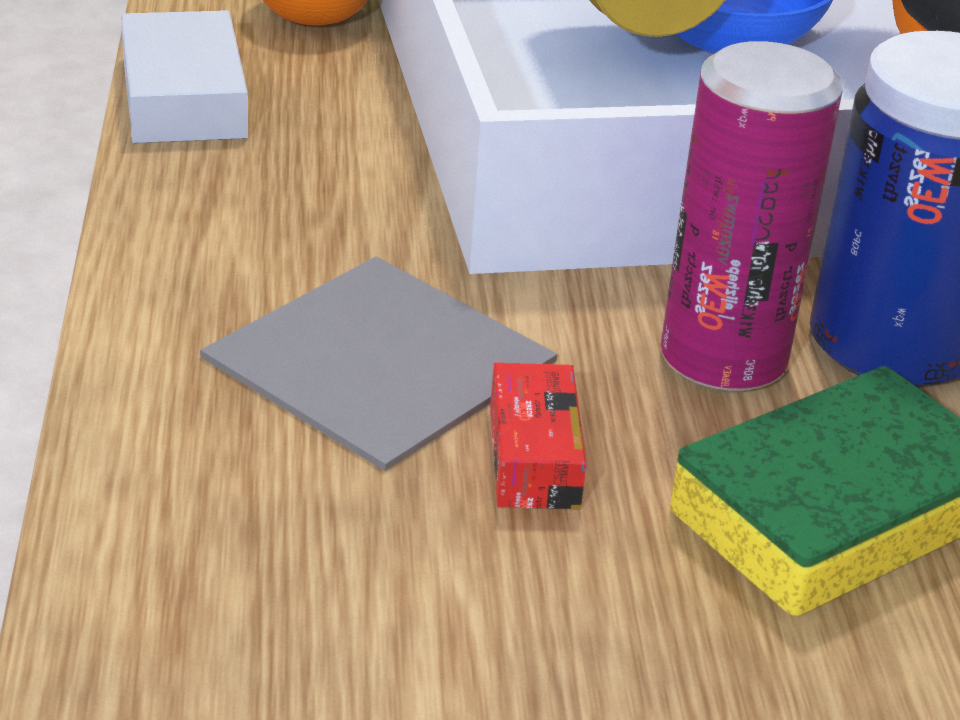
[request] i need the depth for pixel column 257, row 379
(in centimetres) Round it.
[reply] 72 cm
[request] Can you tell how far the sponge @ column 826, row 488 is from the camera? (in centimetres) Round it.
[reply] 65 cm
[request] i need the depth for the can @ column 748, row 213
(in centimetres) Round it.
[reply] 69 cm
[request] From this vantage point, how far off is the tile @ column 375, row 360? (in centimetres) Round it.
[reply] 74 cm
[request] Less than 30 cm between the lens and the box @ column 537, row 436? True or false?
[reply] false
[request] Please report the distance between the lens and pixel column 922, row 259. (in centimetres) Round it.
[reply] 71 cm
[request] Check whether the distance from the camera to pixel column 846, row 470 is below 30 cm. True or false?
[reply] false
[request] Find the depth of pixel column 692, row 278. (in centimetres) Round it.
[reply] 72 cm
